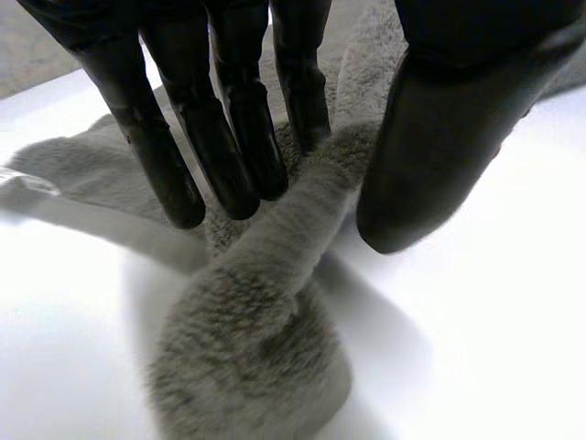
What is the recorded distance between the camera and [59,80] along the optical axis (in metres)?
0.576

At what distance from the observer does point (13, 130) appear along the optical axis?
461 millimetres

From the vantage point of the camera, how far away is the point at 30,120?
0.474 m

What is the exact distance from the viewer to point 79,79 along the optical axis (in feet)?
1.846

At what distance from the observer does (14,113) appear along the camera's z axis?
0.505 m
